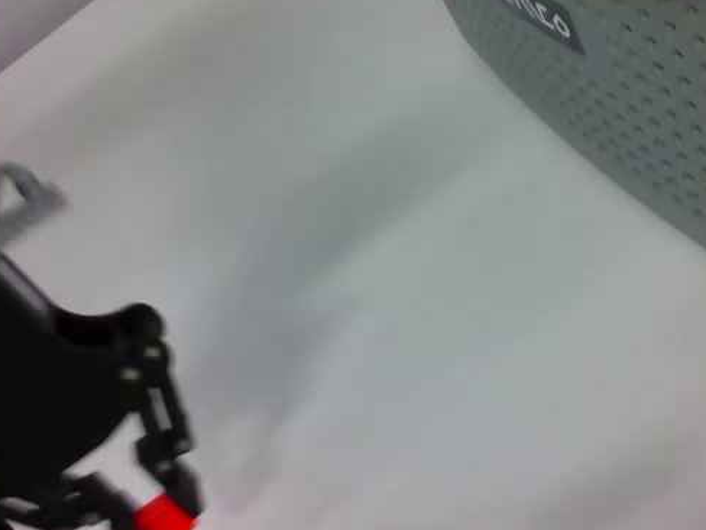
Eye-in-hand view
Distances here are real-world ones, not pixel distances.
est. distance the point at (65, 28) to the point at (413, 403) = 20 inches
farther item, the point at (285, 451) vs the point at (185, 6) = The point at (185, 6)
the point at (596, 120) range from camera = 13 inches
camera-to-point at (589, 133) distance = 13 inches
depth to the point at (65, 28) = 28 inches
